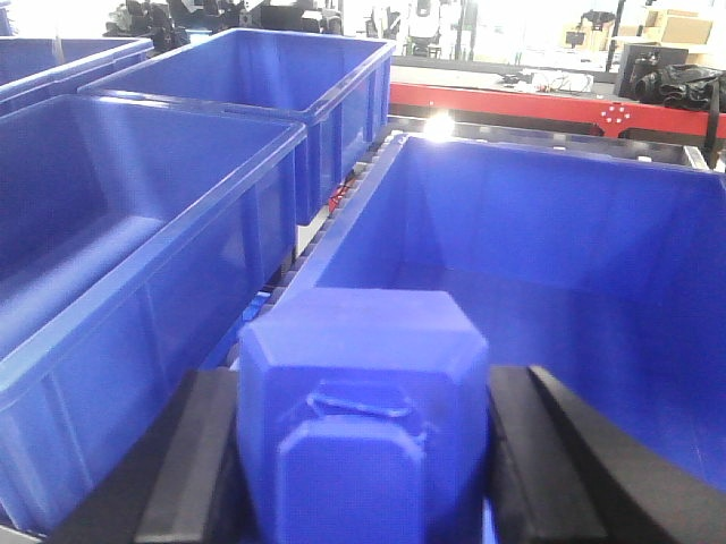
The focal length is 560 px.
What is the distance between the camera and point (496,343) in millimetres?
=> 592
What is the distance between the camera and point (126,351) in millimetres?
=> 417
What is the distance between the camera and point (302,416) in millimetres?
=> 77
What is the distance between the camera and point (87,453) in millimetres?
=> 403
